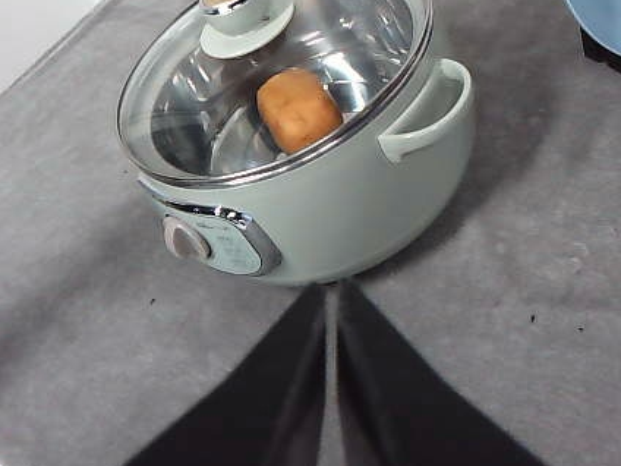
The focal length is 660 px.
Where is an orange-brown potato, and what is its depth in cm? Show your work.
Pixel: (298, 110)
Edges: (267, 125), (324, 91)
Size in the image = √((324 − 267)² + (125 − 91)²) = 66 px
True size ≈ 5.0 cm
Distance = focal length × true size / size in the image = 660 × 5.0 / 66 = 50.0 cm
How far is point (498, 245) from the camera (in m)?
0.45
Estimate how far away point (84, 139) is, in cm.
74.3
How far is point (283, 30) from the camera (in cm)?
43.5
